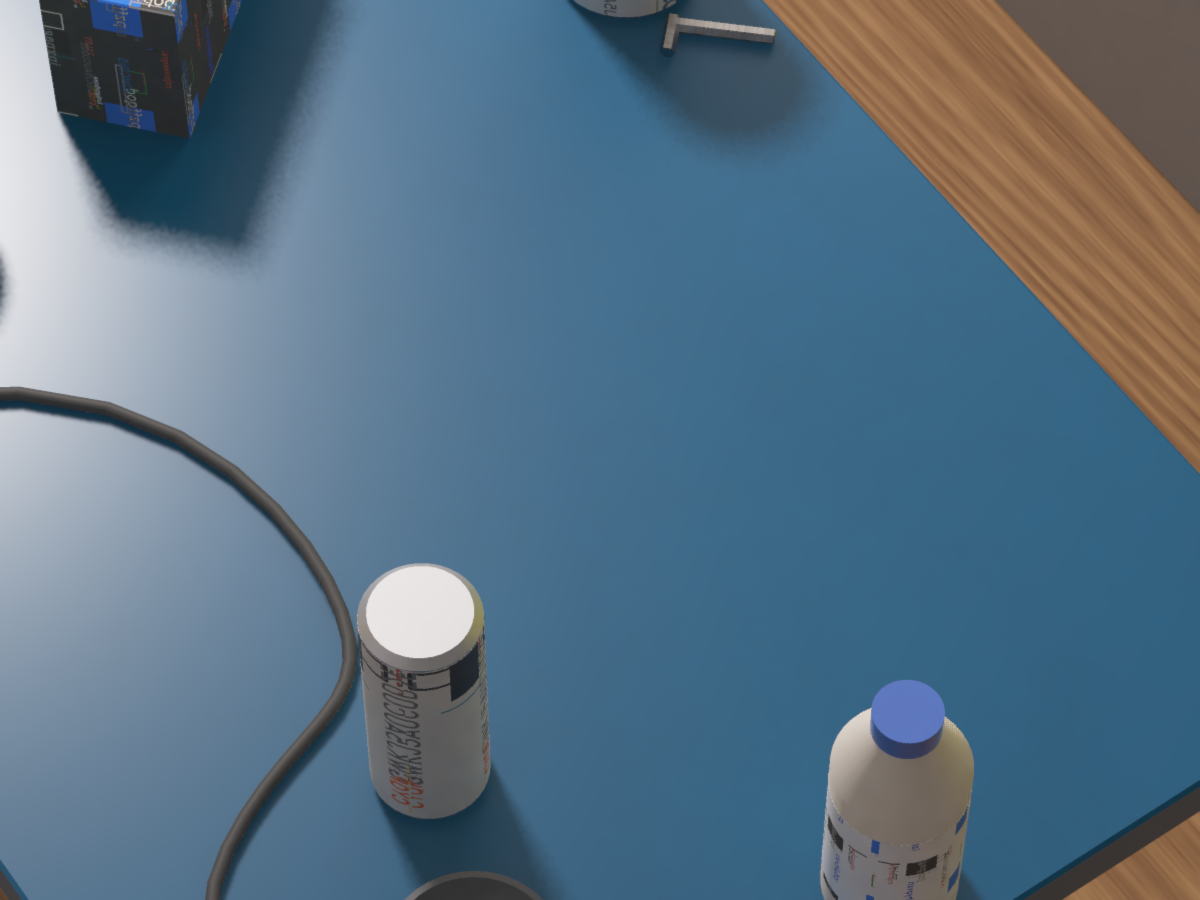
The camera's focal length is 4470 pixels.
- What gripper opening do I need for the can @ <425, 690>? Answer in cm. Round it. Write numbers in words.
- five centimetres
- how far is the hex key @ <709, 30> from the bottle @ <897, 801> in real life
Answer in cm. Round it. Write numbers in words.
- fifty-one centimetres
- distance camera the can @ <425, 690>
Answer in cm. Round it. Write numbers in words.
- one hundred eighty-six centimetres
